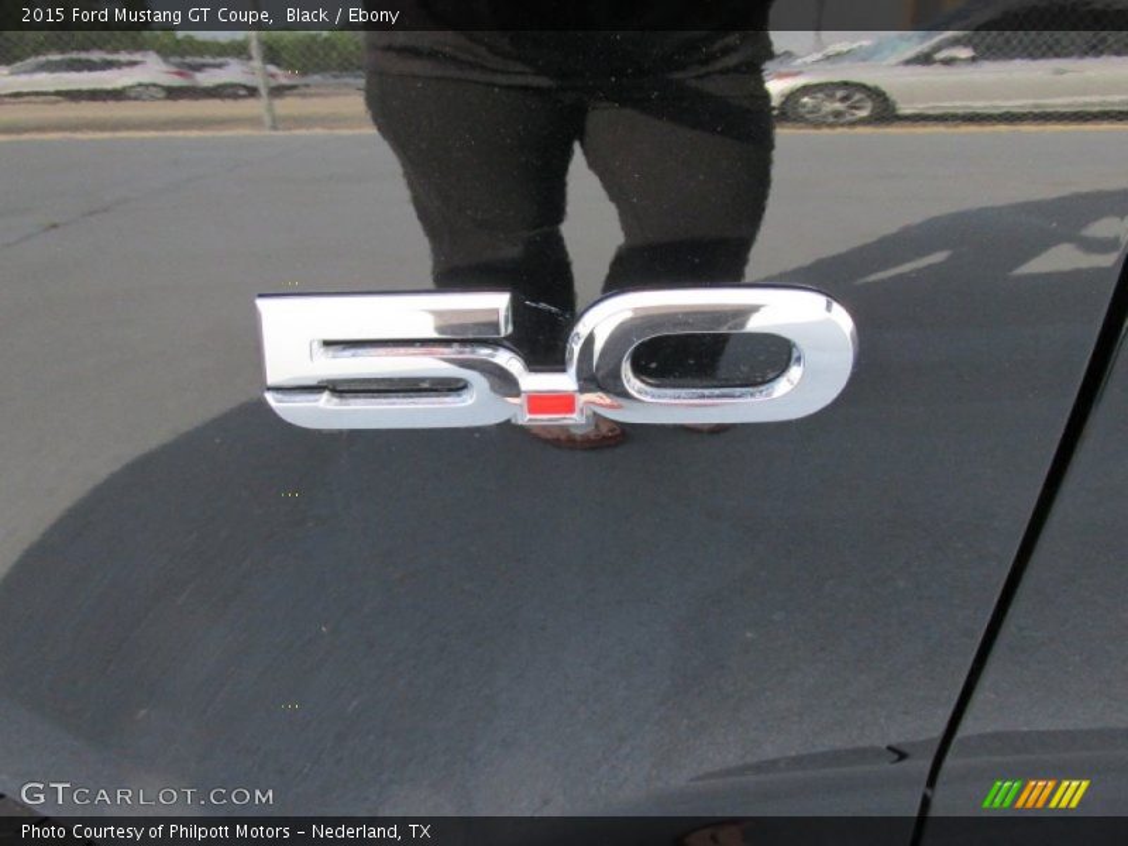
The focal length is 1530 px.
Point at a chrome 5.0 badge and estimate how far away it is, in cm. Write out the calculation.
Location: (497, 379)
Opposite edges: (268, 363), (852, 354)
Size in the image = √((852 - 268)² + (363 - 354)²) = 584 px
Actual size ≈ 16.0 cm
Depth = focal length × actual size / size in the image = 1530 × 16.0 / 584 = 41.9 cm
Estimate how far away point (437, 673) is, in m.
0.472
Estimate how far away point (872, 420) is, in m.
0.430
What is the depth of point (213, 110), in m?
0.418
